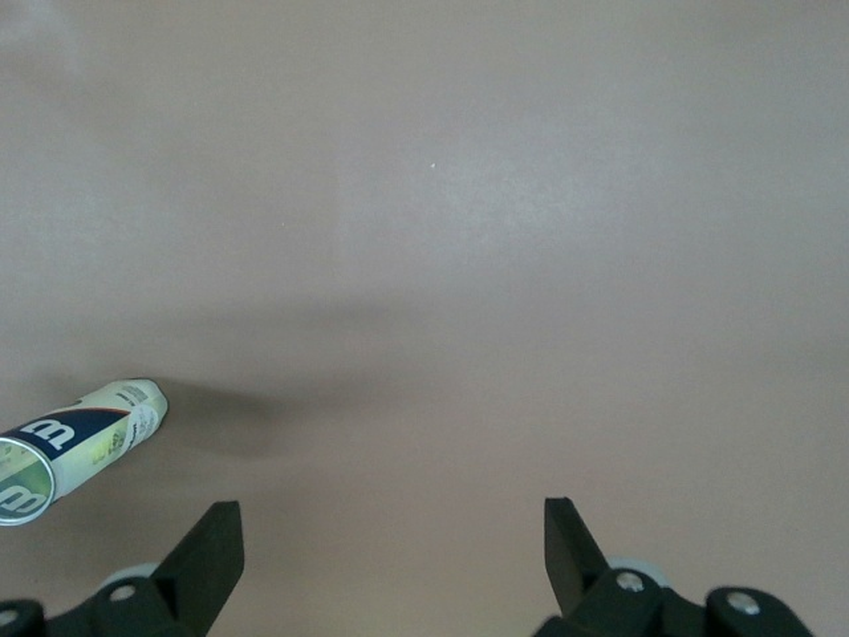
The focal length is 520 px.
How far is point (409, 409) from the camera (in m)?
0.623
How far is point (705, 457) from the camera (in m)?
0.638
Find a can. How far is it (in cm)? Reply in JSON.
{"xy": [81, 433], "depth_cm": 47.0}
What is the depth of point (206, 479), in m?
0.632
